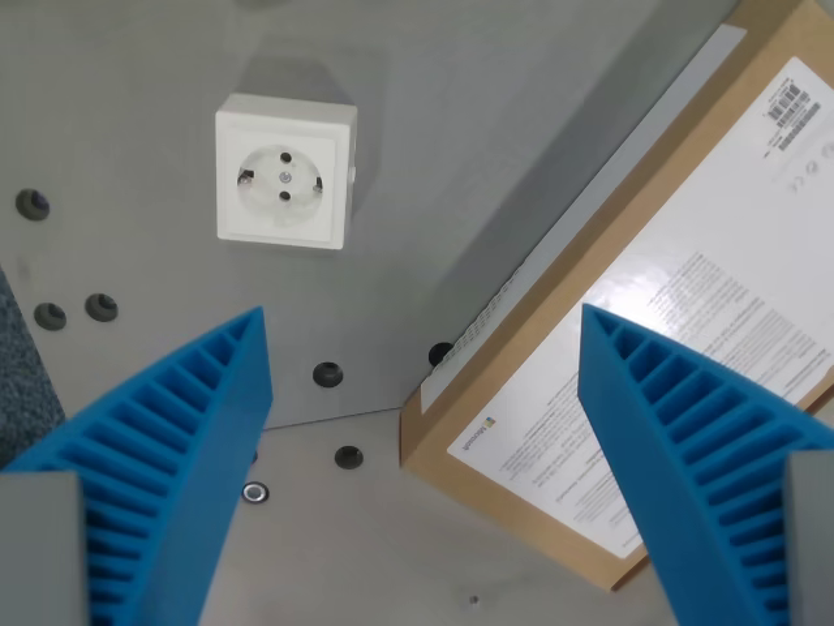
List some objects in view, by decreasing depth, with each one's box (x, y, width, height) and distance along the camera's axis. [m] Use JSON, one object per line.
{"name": "white power socket", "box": [215, 93, 142, 156], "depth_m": 0.385}
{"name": "brown cardboard box", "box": [400, 0, 434, 589], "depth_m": 0.336}

